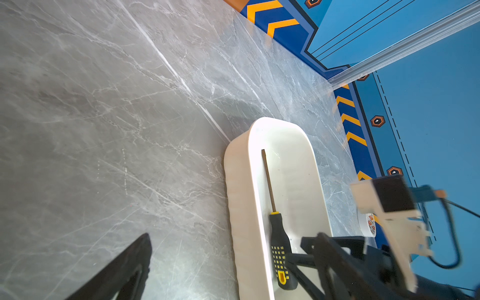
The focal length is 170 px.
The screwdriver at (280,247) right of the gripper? yes
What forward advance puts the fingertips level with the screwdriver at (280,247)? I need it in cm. Ignoring sideways offset, the screwdriver at (280,247) is ahead of the fingertips along the gripper's pointing direction by 9.3 cm.
